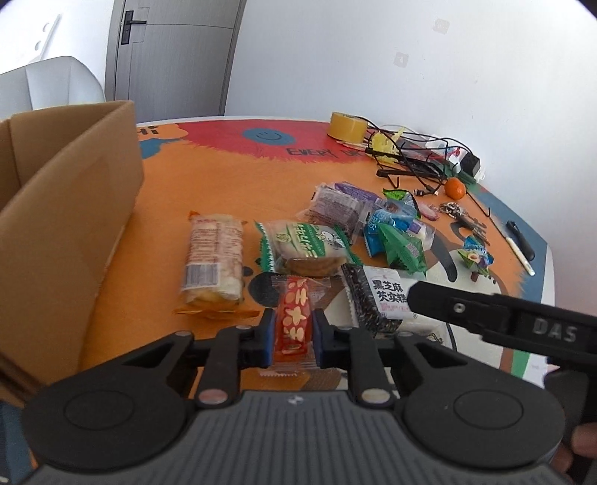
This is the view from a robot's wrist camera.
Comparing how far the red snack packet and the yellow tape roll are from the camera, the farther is the yellow tape roll.
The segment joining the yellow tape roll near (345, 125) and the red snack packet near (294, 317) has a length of 49 centimeters.
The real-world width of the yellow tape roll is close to 8 centimeters.
